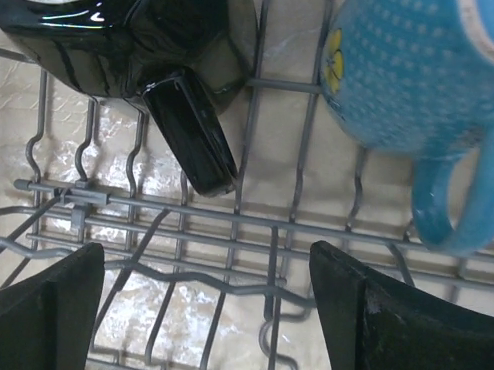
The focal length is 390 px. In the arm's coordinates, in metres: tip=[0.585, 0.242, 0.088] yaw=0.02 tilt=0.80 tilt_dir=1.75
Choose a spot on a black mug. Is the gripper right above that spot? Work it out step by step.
Black mug: pixel (112, 22)
Where the gripper would land: (227, 224)
Error right in the image ≈ -0.013 m
Error up in the image ≈ 0.065 m
Image right, in the arm's axes = (cos(yaw), sin(yaw)) = (cos(0.02), sin(0.02)) = (1.000, 0.020)
Image up, in the arm's axes = (-sin(yaw), cos(yaw)) = (-0.020, 1.000)
Move = error right × image right + error up × image up = -0.013 × (1.000, 0.020) + 0.065 × (-0.020, 1.000) = (-0.014, 0.065) m
New position = tip + move = (0.585, 0.242) + (-0.014, 0.065) = (0.571, 0.307) m
Length of the move = √((-0.014)² + 0.065²) = 0.066 m
Lined up (within 0.02 m)? 0.066 ≥ 0.02, so no
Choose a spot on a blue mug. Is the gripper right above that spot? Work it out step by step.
Blue mug: pixel (412, 62)
Where the gripper would land: (227, 224)
Error right in the image ≈ 0.063 m
Error up in the image ≈ 0.059 m
Image right, in the arm's axes = (cos(yaw), sin(yaw)) = (cos(0.02), sin(0.02)) = (1.000, 0.020)
Image up, in the arm's axes = (-sin(yaw), cos(yaw)) = (-0.020, 1.000)
Move = error right × image right + error up × image up = 0.063 × (1.000, 0.020) + 0.059 × (-0.020, 1.000) = (0.062, 0.060) m
New position = tip + move = (0.585, 0.242) + (0.062, 0.060) = (0.647, 0.302) m
Length of the move = √(0.062² + 0.060²) = 0.086 m
Lined up (within 0.02 m)? 0.086 ≥ 0.02, so no
